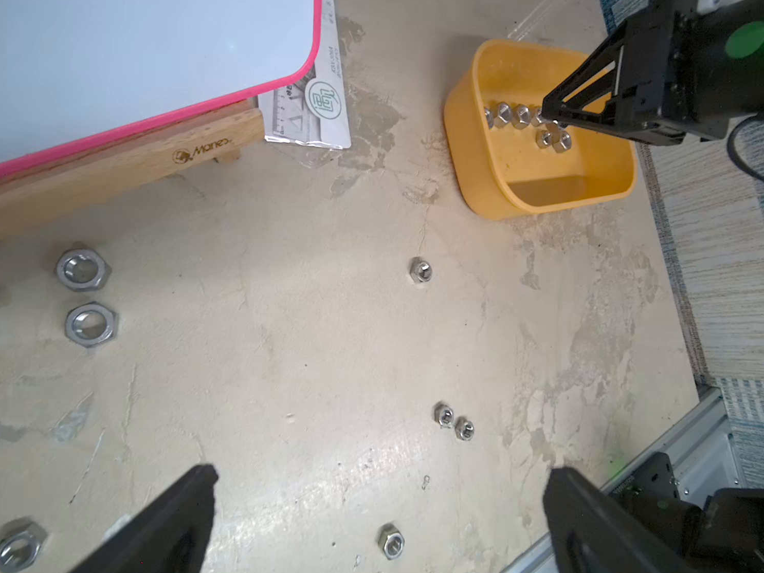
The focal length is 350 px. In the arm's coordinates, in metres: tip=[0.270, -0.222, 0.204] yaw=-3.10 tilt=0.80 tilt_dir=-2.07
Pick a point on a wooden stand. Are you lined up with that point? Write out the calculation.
Wooden stand: pixel (57, 197)
Spot straight below the gripper: (272, 409)
Offset right in the image ≈ -0.120 m
Offset up in the image ≈ 0.109 m
Image right, in the arm's axes = (cos(yaw), sin(yaw)) = (cos(-3.10), sin(-3.10)) = (-0.999, -0.042)
Image up, in the arm's axes = (-sin(yaw), cos(yaw)) = (0.042, -0.999)
Move = offset right · image right + offset up · image up = -0.120 · (-0.999, -0.042) + 0.109 · (0.042, -0.999) = (0.124, -0.104) m
New position = tip + move = (0.270, -0.222) + (0.124, -0.104) = (0.394, -0.326) m
Length of the move = √(0.124² + (-0.104)²) = 0.162 m
Lined up (within 0.02 m)? 0.162 ≥ 0.02, so no
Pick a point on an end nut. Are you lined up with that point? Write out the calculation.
End nut: pixel (389, 541)
Spot straight below the gripper: (272, 409)
Offset right in the image ≈ 0.098 m
Offset up in the image ≈ -0.103 m
Image right, in the arm's axes = (cos(yaw), sin(yaw)) = (cos(-3.10), sin(-3.10)) = (-0.999, -0.042)
Image up, in the arm's axes = (-sin(yaw), cos(yaw)) = (0.042, -0.999)
Move = offset right · image right + offset up · image up = 0.098 · (-0.999, -0.042) + (-0.103) · (0.042, -0.999) = (-0.102, 0.099) m
New position = tip + move = (0.270, -0.222) + (-0.102, 0.099) = (0.168, -0.123) m
Length of the move = √((-0.102)² + 0.099²) = 0.142 m
Lined up (within 0.02 m)? 0.142 ≥ 0.02, so no
